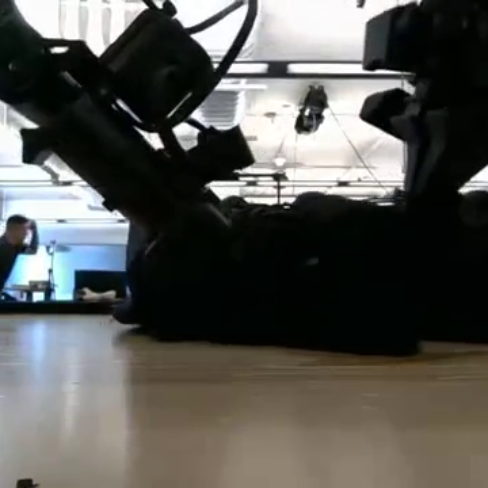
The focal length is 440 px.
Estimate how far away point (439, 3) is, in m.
0.249
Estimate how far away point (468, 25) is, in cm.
25.6
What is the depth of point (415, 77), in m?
0.323
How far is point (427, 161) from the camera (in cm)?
30.8
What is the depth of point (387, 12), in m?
0.279
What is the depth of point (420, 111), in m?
0.320
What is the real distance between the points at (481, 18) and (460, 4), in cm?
3.4
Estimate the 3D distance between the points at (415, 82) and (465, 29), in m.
0.070
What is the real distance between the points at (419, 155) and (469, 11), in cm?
9.4
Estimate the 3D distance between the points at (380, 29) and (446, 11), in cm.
4.4
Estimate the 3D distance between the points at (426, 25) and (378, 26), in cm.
3.8
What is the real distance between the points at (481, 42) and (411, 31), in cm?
4.7
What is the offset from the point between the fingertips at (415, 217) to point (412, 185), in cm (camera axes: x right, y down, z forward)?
-0.2, -2.4, 0.1
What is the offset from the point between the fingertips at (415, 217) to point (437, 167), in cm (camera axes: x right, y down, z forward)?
0.7, -3.3, -1.9
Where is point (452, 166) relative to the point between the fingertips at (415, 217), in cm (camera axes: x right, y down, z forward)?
1.9, -3.4, -1.5
